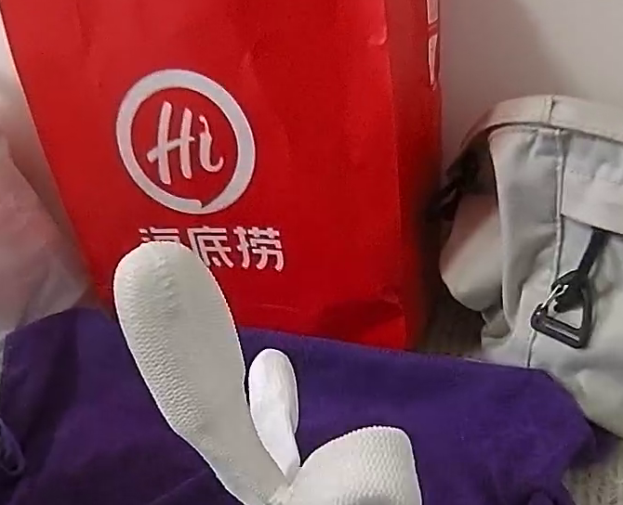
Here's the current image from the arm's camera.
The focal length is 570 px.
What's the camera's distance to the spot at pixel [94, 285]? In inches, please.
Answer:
It's 16.8 inches away.
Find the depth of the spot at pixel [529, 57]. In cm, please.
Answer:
Roughly 33.8 centimetres.
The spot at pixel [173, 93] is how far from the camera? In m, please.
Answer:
I'd say 0.289 metres.
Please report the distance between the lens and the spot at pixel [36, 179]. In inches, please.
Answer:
Close to 17.7 inches.
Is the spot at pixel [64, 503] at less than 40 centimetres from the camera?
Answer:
Yes.
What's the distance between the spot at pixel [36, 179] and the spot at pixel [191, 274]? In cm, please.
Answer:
41.8 centimetres
